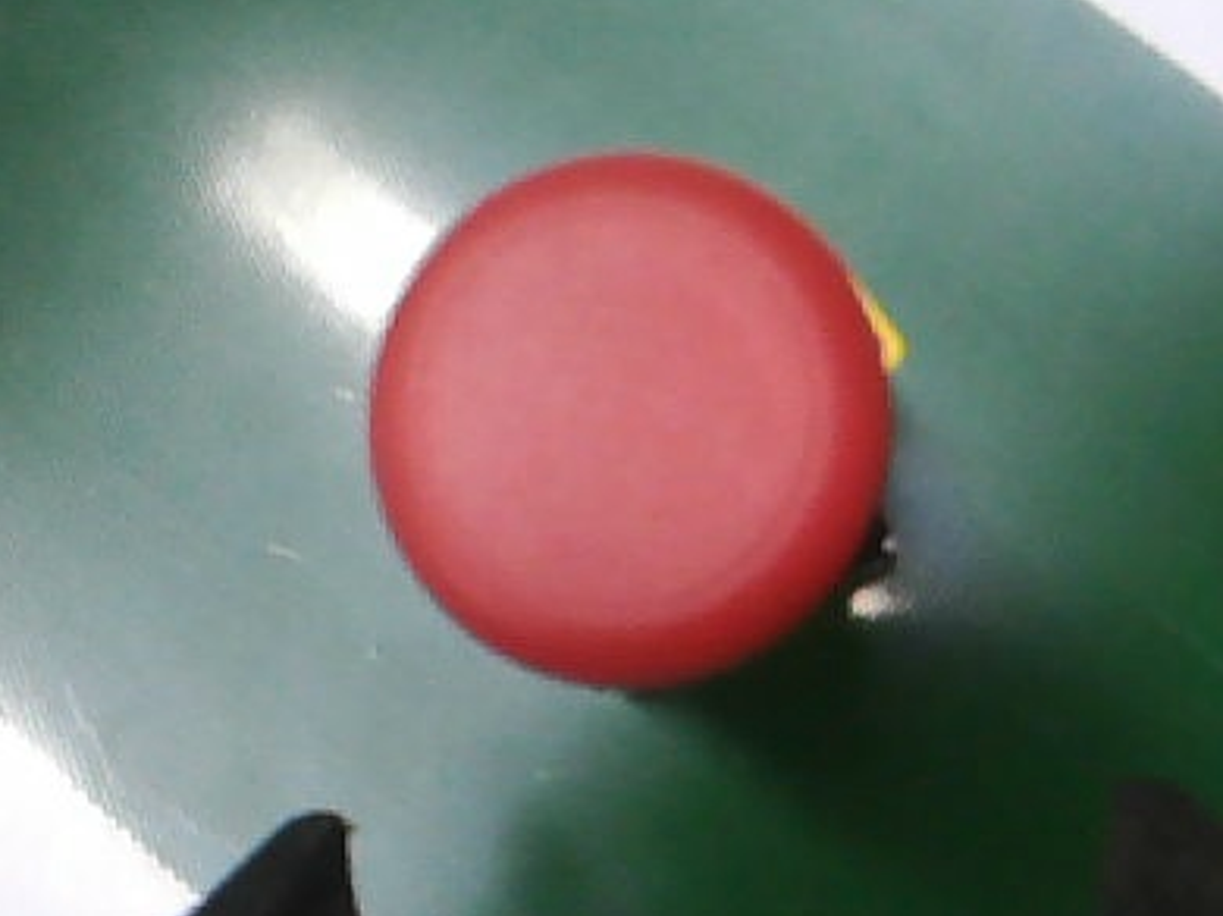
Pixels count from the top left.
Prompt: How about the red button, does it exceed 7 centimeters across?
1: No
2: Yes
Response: 1

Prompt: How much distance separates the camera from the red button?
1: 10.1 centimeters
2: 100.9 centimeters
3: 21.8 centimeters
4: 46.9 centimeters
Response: 1

